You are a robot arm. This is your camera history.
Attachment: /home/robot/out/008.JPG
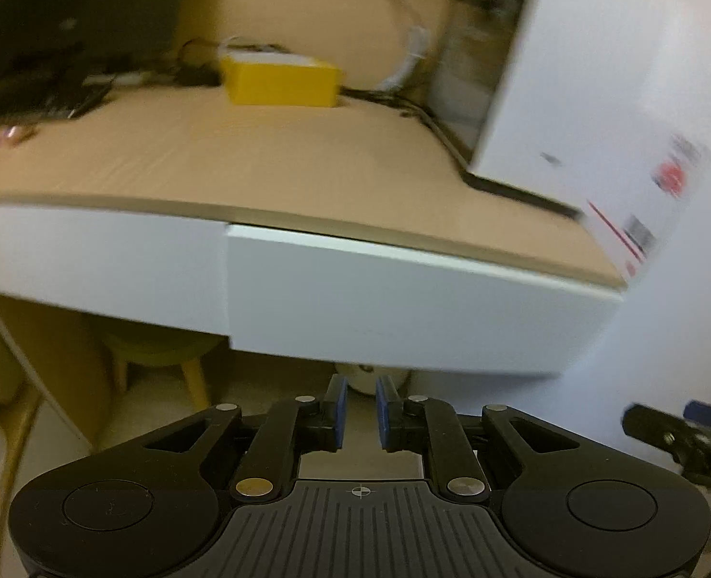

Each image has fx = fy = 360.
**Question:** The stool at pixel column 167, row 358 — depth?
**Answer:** Roughly 717mm.

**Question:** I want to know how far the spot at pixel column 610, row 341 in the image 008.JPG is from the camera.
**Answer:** Close to 402mm.

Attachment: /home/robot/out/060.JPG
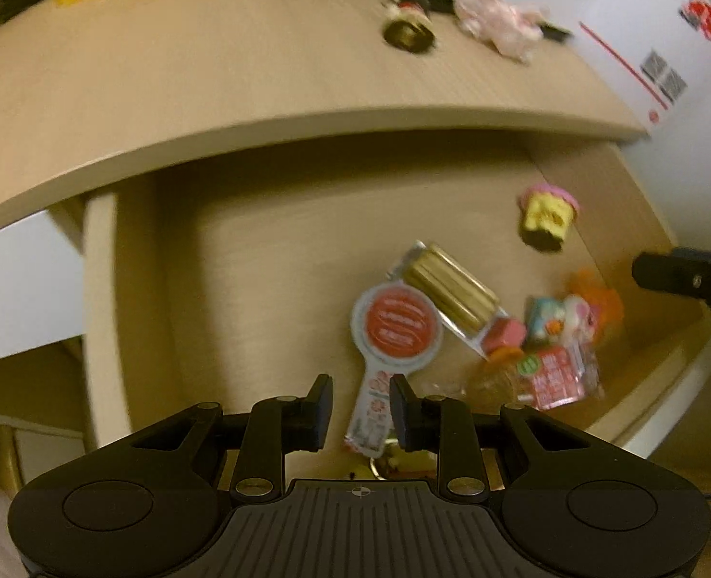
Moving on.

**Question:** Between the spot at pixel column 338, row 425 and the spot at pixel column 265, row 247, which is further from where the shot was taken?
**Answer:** I'd go with the spot at pixel column 265, row 247.

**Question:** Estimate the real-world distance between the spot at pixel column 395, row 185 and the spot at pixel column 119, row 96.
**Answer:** Roughly 231mm in a straight line.

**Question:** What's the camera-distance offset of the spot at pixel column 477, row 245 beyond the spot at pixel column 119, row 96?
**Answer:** Roughly 134mm farther from the camera.

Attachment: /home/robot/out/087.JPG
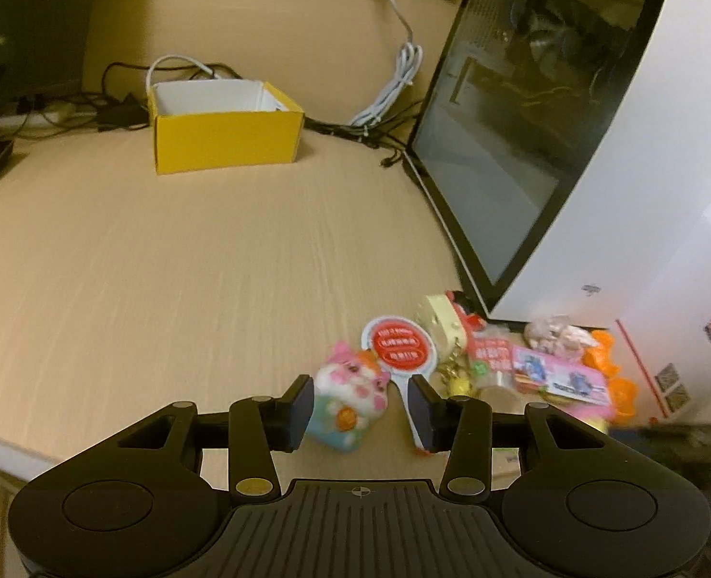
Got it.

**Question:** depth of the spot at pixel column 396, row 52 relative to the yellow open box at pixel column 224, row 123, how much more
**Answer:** Around 140mm, I think.

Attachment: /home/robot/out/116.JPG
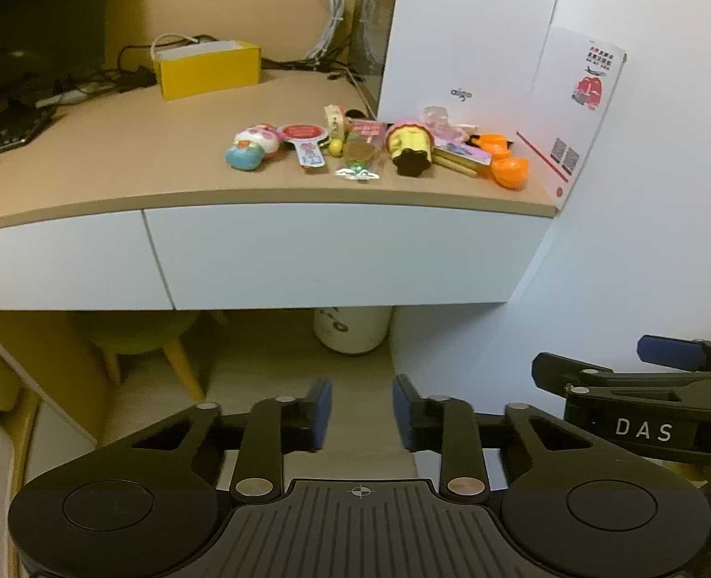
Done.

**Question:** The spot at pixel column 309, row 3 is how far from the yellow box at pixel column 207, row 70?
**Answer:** ~309mm

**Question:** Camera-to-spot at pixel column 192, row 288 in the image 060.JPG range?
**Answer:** Roughly 243mm from the viewpoint.

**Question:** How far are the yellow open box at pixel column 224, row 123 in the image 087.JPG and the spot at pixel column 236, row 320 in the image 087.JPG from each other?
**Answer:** Best guess: 256mm.

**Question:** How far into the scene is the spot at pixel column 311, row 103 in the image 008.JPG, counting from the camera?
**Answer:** The depth is 588mm.

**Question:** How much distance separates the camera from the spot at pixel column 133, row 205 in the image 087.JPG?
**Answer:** The camera is 318mm from the spot at pixel column 133, row 205 in the image 087.JPG.

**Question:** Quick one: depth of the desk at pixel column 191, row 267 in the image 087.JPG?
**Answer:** The depth is 283mm.

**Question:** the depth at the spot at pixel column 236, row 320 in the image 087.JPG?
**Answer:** It's roughly 260mm from the lens.

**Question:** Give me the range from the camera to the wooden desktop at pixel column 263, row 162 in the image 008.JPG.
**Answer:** Roughly 384mm.

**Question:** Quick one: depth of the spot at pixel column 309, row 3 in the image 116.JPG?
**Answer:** It's 610mm away.

